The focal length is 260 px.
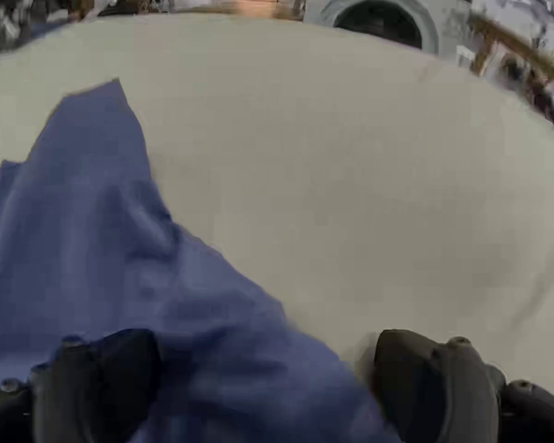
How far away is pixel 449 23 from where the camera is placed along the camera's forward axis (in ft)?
1.95

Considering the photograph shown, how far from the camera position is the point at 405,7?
24.99 inches

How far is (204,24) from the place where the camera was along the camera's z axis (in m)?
0.38

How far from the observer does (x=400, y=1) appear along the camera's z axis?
0.62 metres

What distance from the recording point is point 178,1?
2393mm

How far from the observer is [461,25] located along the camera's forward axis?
0.58 metres

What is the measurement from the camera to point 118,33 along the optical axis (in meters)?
0.38
